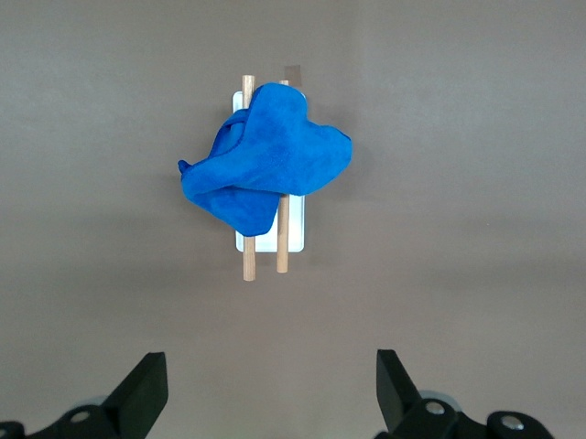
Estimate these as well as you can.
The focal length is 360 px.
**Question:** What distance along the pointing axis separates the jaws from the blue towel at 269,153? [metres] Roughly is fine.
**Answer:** 0.20 m forward.

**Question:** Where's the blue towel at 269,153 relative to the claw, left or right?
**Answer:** Confirmed: left.

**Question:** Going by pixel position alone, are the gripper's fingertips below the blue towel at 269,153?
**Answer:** Yes.

